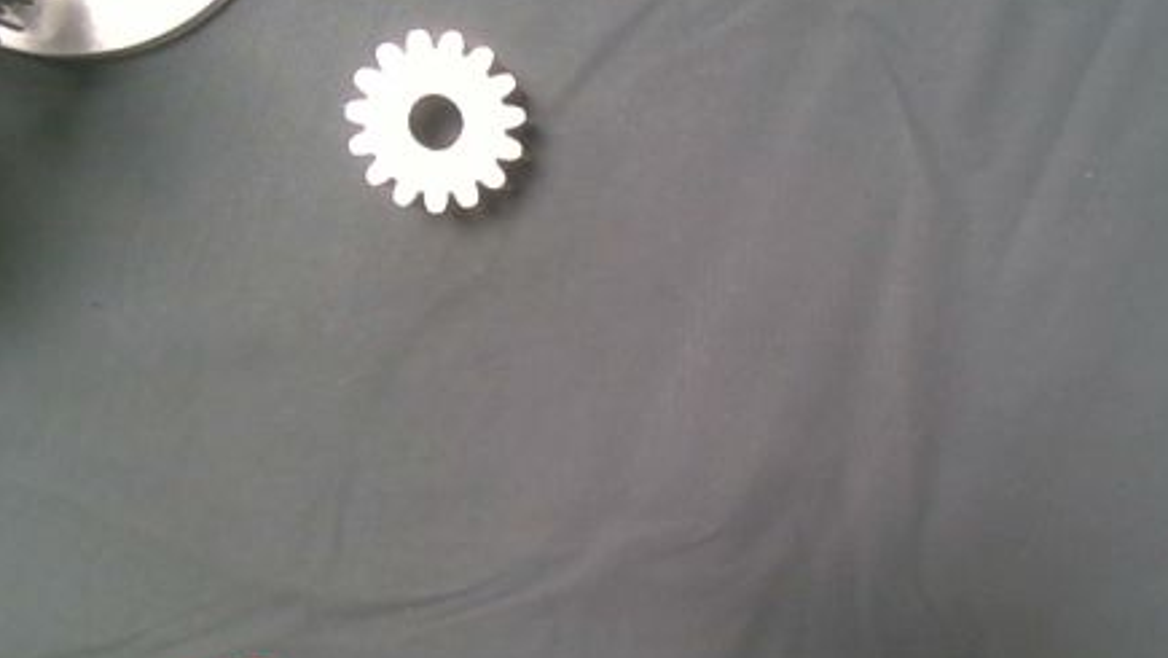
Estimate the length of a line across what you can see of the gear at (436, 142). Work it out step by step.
Actual size ≈ 5.1 cm
Endpoints: (436, 41), (436, 213)
Apparent size = 213 - 41 = 172 px
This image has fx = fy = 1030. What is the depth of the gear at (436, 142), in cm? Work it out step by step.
Depth = focal length · actual size / apparent size = 1030 · 5.1 / 172 = 30.5 cm
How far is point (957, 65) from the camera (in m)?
0.340
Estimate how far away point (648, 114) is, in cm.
33.5
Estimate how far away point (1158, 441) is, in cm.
37.0
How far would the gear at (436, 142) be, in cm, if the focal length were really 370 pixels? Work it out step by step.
Depth = focal length · actual size / apparent size = 370 · 5.1 / 172 = 11.0 cm
